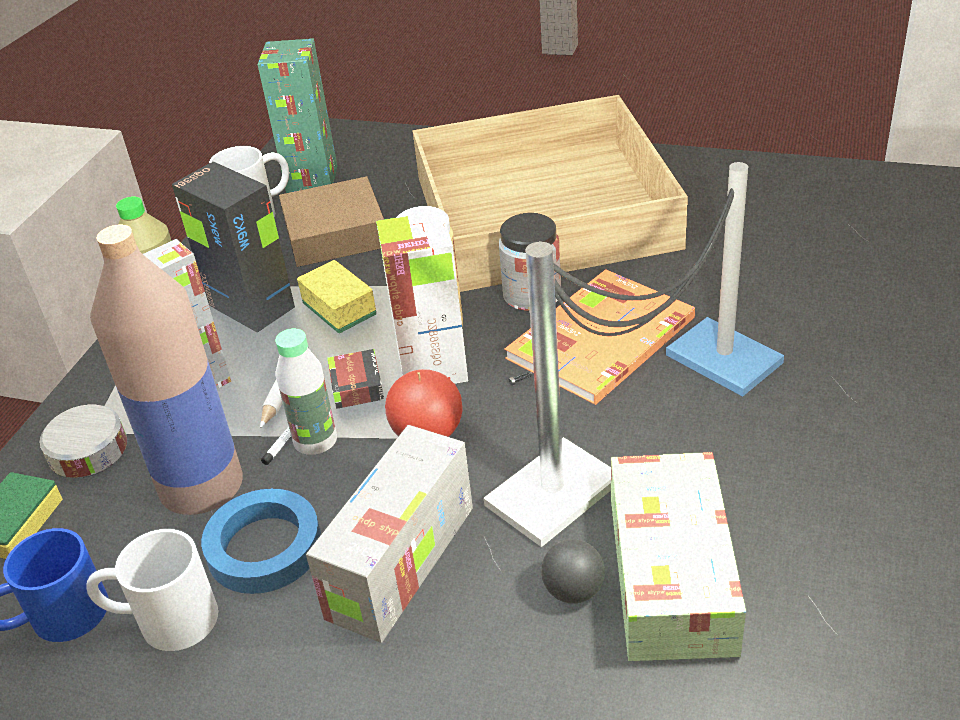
**Question:** Check whether the distance from the camera to the book seen at <605, 356> exceeds 0.6 metres. Return a boolean.
**Answer:** True

**Question:** whether pixel <218, 358> is farther from the viewer than the box seen at <298, 112>
Return a boolean.
**Answer:** False

**Question:** Can you measure the box seen at <298, 112> to the book seen at <605, 356> (metres)?
**Answer:** 0.57

